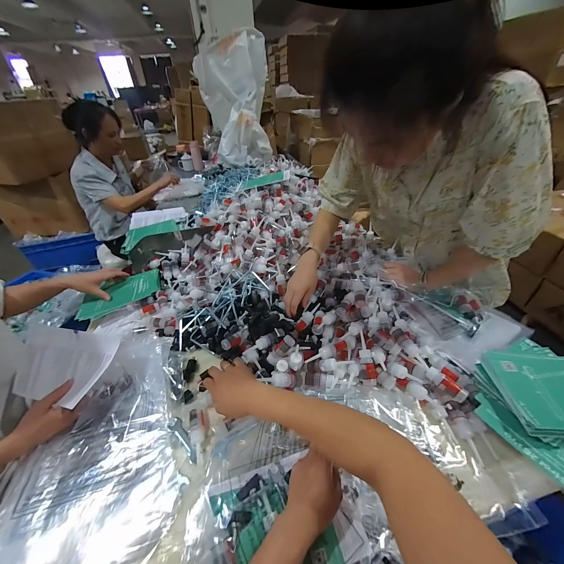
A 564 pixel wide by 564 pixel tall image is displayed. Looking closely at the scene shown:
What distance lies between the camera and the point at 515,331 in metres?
0.575

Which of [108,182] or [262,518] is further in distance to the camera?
[108,182]

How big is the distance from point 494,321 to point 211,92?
1687mm

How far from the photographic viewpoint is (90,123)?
119.9 centimetres

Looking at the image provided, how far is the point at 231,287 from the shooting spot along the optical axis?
2.237ft

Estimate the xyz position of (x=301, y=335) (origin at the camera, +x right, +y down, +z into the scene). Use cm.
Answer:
(4.7, 12.9, 59.9)

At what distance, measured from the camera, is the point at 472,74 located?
0.339 meters

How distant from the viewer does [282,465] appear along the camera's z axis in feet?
1.387

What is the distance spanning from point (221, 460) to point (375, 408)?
0.960 ft

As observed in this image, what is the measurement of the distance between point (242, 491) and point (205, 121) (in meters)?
2.861

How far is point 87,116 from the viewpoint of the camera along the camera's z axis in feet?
3.868

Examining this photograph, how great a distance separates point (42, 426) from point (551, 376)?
0.914m

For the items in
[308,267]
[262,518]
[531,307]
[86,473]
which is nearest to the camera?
[262,518]

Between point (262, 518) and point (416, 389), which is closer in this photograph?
point (262, 518)

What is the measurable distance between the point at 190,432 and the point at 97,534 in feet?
0.558

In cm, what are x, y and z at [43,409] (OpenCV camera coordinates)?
(-43.9, 23.5, 45.8)

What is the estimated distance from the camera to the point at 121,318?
2.351 feet

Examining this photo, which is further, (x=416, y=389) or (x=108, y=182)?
(x=108, y=182)

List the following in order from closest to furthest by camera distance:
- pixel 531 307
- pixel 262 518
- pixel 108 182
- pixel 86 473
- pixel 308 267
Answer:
pixel 262 518 < pixel 86 473 < pixel 308 267 < pixel 108 182 < pixel 531 307

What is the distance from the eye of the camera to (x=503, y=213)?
416mm

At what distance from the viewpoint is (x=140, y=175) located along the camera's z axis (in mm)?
1629

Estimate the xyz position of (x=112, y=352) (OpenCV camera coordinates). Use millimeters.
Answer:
(-344, 144, 507)

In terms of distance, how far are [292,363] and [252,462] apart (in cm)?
17.9
